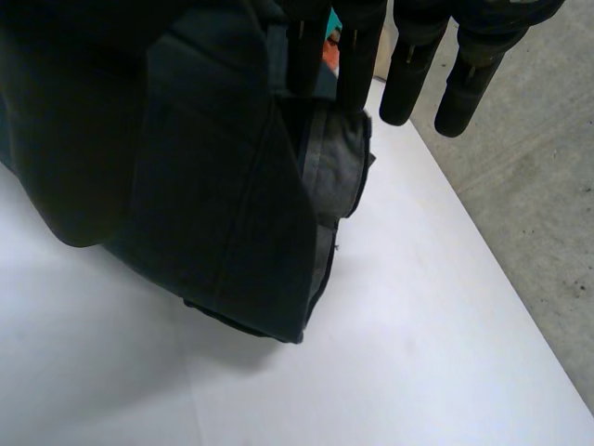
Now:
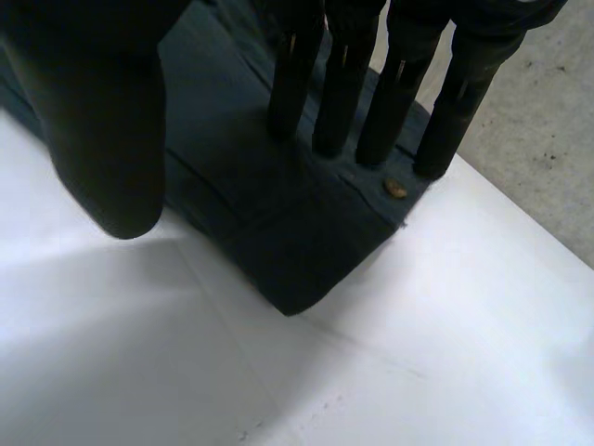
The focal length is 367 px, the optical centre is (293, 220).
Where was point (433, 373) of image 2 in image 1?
out of view
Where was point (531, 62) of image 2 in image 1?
[590, 189]
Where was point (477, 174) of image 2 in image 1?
[503, 277]
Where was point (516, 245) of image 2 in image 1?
[510, 378]
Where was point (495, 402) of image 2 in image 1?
out of view
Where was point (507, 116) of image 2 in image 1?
[550, 231]
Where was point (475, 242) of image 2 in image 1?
[466, 377]
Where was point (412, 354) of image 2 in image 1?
out of view
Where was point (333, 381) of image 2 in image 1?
out of view
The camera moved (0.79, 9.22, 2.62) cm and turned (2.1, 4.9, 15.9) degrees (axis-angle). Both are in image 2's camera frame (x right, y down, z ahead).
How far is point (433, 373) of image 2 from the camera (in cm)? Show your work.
In image 1: out of view, so can't triangulate
Estimated depth ≈ 16.6 cm
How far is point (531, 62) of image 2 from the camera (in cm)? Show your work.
In image 1: (590, 189)
Lens distortion: small
With the camera's turn undone = (590, 189) rotated by (-2.1, -4.9, -15.9) degrees = (524, 133)
Parallax in y = 133 - 62 = 71 px
Pixels from centre = 133 - 220 = -87 px
Depth = (focal length × move down - pixels from centre × move ahead) / parallax = (367 × 9.22 - (-87) × 2.62) / 71 = (3383.74 - (-227.94)) / 71 = 3611.68 / 71 = 50.9 cm
